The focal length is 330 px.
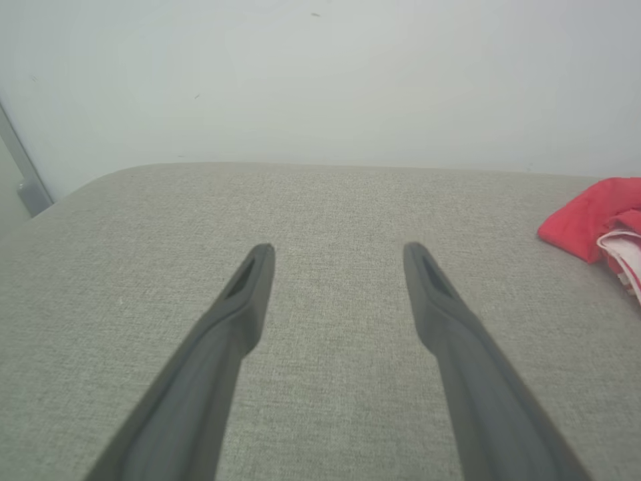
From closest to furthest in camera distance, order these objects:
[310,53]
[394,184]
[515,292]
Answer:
[515,292], [394,184], [310,53]

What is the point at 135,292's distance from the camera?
24.7 centimetres

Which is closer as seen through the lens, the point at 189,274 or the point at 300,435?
the point at 300,435

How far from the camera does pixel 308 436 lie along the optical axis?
0.16 m

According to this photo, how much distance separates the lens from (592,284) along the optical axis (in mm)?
218

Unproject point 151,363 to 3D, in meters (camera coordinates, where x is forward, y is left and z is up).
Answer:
(0.200, 0.098, -0.072)

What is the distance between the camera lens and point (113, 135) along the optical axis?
64.3cm

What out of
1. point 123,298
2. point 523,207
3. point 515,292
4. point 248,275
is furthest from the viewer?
point 523,207

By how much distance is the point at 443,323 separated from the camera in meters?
0.08

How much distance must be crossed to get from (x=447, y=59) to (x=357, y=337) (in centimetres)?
46.0

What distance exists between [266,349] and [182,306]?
7.2 centimetres

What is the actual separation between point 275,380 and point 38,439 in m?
0.12

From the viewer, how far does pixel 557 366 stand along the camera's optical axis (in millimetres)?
175

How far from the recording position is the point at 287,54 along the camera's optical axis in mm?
505

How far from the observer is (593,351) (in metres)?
0.18

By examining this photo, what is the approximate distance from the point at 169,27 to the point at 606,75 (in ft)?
2.22

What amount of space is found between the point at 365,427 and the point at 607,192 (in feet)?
0.87

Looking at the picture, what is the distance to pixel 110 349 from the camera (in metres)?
0.21

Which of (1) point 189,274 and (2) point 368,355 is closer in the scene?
(2) point 368,355

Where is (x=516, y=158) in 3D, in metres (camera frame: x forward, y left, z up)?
(0.539, -0.343, 0.144)

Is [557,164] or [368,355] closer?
[368,355]

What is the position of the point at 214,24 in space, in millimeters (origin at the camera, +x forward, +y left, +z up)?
(497, 163, 329)

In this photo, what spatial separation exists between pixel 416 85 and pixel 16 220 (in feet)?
2.70
